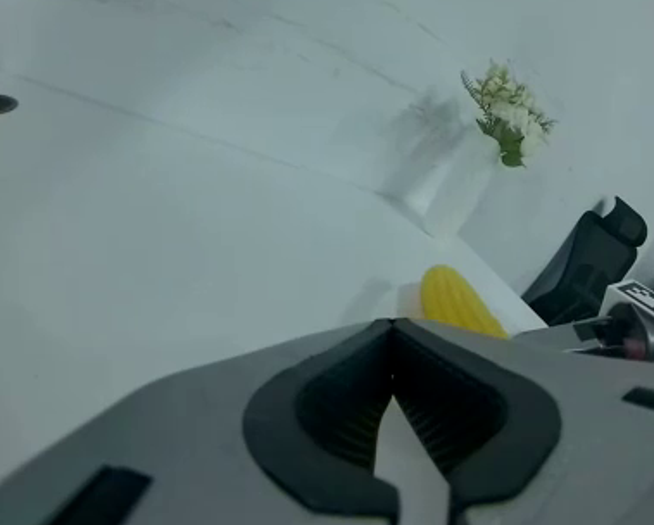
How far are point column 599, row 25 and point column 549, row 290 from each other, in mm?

roughly 1250 millimetres

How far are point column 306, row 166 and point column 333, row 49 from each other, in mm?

roughly 210 millimetres

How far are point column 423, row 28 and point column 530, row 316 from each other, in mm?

roughly 537 millimetres

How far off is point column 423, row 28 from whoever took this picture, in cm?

Somewhere near 30.8 centimetres.

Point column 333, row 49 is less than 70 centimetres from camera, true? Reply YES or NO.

YES

